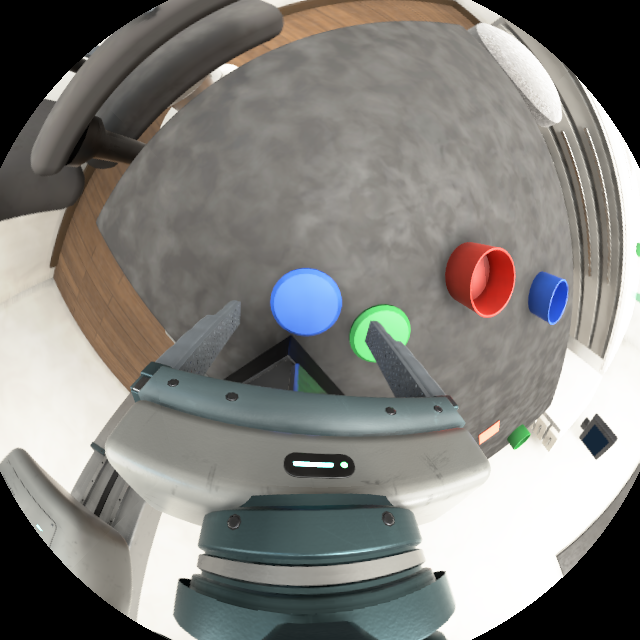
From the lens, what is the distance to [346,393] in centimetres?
32.0

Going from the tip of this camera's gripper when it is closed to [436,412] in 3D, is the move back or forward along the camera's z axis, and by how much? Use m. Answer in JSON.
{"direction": "back", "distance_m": 0.134}

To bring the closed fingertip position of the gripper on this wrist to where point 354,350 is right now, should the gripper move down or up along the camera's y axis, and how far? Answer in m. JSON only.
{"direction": "down", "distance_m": 0.039}

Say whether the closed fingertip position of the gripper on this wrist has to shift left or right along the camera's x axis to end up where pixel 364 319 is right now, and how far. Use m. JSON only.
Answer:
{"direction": "right", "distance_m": 0.070}

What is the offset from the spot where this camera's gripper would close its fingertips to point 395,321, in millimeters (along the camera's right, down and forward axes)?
(111, 0, 54)

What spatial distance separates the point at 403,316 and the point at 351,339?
7.4 cm

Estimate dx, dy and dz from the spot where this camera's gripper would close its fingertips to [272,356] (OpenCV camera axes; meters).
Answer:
(-0.043, 0.042, 0.043)

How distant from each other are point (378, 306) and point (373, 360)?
0.077 metres

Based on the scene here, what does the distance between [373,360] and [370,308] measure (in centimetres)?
7.5

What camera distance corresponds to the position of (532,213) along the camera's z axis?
0.203m

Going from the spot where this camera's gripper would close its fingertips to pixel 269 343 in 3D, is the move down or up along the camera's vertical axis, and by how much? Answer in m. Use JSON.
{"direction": "down", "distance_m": 0.029}

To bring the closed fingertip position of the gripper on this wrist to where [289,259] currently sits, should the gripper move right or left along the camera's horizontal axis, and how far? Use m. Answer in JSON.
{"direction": "left", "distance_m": 0.020}

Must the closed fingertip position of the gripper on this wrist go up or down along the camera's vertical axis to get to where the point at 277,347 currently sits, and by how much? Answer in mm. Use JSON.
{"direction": "down", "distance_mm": 33}

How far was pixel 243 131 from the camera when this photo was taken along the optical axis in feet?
0.549

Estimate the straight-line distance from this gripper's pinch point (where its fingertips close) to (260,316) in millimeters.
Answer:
81

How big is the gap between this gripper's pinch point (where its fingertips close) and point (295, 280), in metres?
0.056

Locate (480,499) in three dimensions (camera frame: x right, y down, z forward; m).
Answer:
(1.381, 1.544, 0.981)

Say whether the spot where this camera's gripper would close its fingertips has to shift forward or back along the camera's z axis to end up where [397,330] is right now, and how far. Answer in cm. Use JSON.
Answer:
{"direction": "forward", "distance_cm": 5.9}

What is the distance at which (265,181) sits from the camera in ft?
0.647

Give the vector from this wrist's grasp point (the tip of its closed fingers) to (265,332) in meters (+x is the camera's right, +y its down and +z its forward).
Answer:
(-0.056, 0.014, 0.064)
